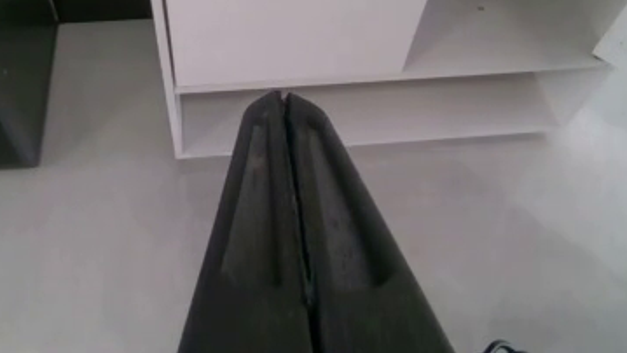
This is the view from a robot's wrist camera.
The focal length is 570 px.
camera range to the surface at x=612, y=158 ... 689 mm
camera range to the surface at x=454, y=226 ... 623 mm
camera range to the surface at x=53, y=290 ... 526 mm
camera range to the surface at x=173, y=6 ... 433 mm
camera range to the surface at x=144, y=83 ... 655 mm
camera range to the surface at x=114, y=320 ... 522 mm
